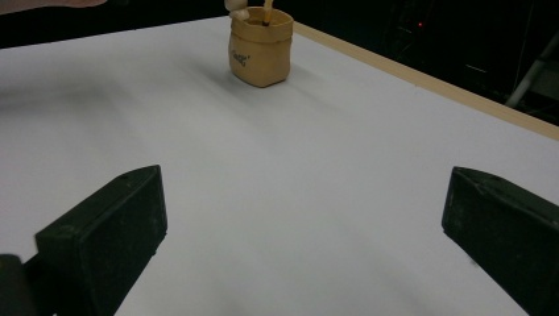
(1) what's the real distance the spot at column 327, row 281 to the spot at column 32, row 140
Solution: about 29.1 cm
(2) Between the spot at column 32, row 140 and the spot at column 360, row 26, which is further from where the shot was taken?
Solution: the spot at column 360, row 26
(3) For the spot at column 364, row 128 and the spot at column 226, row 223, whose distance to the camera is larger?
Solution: the spot at column 364, row 128
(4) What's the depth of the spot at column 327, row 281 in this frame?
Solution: about 17.8 cm
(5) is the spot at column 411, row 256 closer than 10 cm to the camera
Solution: nope
